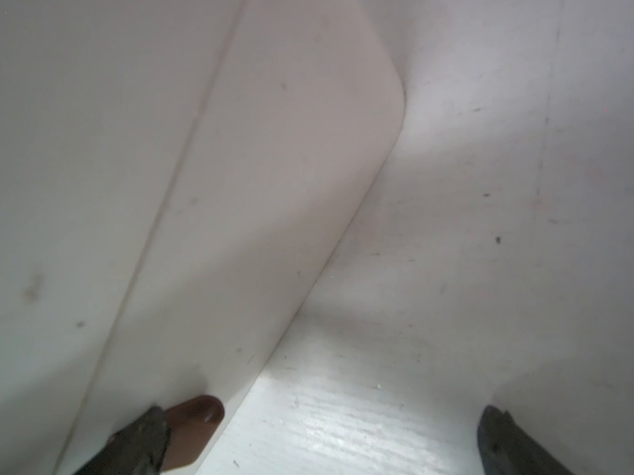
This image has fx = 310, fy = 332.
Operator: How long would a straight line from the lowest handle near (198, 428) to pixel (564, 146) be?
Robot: Roughly 137 mm.
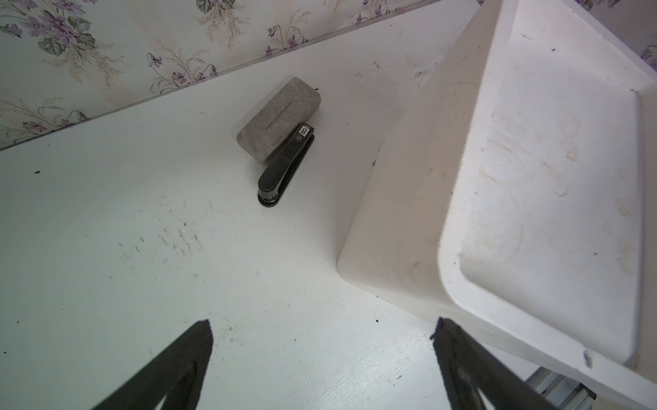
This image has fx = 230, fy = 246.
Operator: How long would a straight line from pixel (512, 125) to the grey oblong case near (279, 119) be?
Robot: Roughly 329 mm.
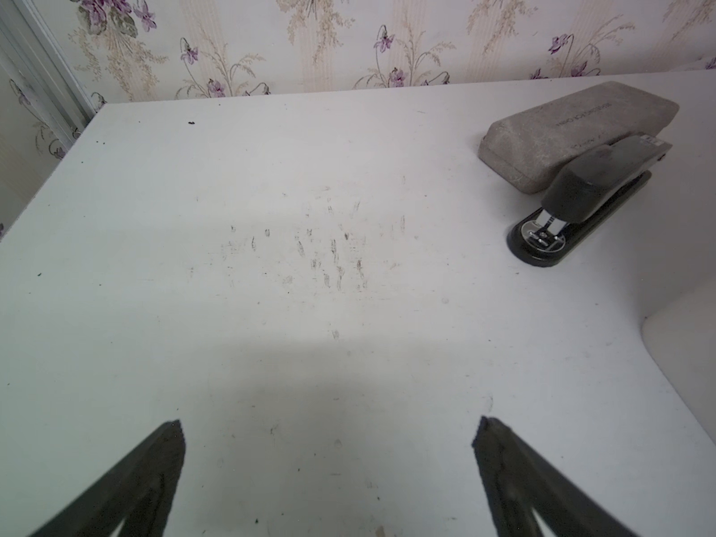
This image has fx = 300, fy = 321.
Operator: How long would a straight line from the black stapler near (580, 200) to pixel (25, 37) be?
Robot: Roughly 529 mm.
